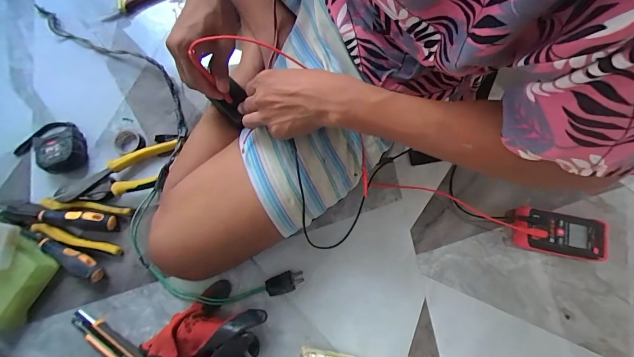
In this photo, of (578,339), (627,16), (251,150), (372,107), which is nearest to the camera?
(627,16)

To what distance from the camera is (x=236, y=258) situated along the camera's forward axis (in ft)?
1.305

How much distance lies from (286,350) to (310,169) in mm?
268

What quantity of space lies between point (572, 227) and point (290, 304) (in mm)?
426

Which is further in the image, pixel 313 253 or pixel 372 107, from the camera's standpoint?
pixel 313 253

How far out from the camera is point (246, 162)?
386 millimetres

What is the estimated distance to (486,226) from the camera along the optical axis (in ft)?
1.616

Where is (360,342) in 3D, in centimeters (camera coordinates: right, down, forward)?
(6.3, 23.6, 46.0)

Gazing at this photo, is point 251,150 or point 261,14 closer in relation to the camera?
point 251,150

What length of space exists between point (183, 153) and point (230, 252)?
0.503 ft

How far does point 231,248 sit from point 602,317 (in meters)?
0.531

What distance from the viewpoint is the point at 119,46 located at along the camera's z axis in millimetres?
598

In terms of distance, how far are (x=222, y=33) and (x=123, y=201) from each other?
0.305 meters

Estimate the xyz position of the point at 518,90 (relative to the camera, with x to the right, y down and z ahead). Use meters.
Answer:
(0.160, -0.070, 0.254)

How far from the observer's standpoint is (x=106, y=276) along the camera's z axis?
47.0 cm

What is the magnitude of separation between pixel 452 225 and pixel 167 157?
1.508 ft

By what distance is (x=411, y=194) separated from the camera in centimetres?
50.6

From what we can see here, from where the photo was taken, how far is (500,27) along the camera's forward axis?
18.9 centimetres

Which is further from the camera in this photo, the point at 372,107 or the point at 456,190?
the point at 456,190

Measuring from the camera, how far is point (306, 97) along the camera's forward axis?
0.328m

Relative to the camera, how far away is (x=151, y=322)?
0.469 meters

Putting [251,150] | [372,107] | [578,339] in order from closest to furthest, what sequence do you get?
[372,107], [251,150], [578,339]

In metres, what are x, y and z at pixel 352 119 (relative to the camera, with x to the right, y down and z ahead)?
(0.035, -0.059, 0.316)
